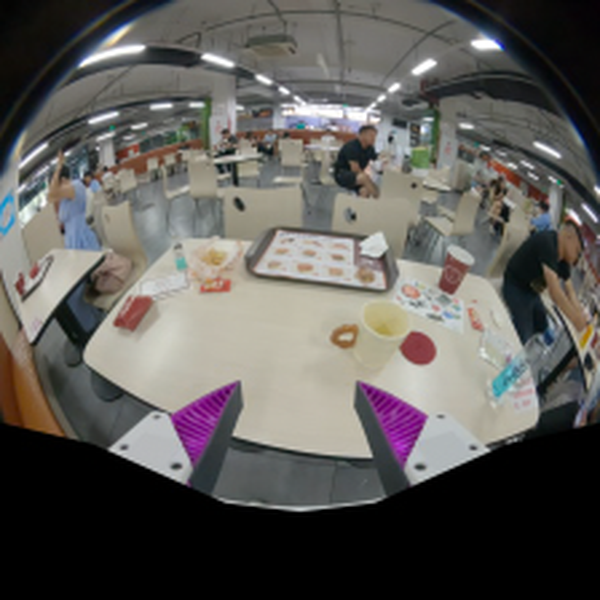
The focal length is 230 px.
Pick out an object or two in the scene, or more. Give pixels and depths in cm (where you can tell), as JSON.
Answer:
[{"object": "yellow bowl", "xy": [387, 320], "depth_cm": 41.9}, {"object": "small red bowl", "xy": [419, 346], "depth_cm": 46.2}, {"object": "tray", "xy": [320, 258], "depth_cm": 69.1}, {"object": "dark red cup", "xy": [454, 274], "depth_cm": 56.2}, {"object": "small brown cup", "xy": [344, 338]}, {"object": "beige table", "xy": [255, 336], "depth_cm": 47.4}]

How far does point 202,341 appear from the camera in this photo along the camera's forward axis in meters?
0.454

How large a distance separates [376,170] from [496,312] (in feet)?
6.635

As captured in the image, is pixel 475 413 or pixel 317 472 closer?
pixel 475 413

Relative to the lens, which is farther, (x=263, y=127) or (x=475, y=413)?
(x=263, y=127)

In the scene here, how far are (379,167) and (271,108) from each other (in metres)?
6.224

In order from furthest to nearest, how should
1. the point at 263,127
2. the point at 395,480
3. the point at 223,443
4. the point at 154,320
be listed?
1. the point at 263,127
2. the point at 154,320
3. the point at 223,443
4. the point at 395,480

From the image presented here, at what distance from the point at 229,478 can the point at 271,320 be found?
2.808ft

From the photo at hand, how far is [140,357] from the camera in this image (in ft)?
1.325

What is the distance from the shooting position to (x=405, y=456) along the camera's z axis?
0.222 ft

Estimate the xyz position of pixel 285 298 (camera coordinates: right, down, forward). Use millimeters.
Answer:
(-39, 0, 565)

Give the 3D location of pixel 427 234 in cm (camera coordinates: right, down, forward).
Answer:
(168.6, -86.3, 273.2)

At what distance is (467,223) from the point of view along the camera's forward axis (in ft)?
5.389

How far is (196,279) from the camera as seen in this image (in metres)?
0.599

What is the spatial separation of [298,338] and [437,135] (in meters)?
6.737

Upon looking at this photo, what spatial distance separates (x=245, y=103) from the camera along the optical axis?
17.605ft

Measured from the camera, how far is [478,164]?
4374 millimetres

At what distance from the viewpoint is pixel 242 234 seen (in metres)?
1.000
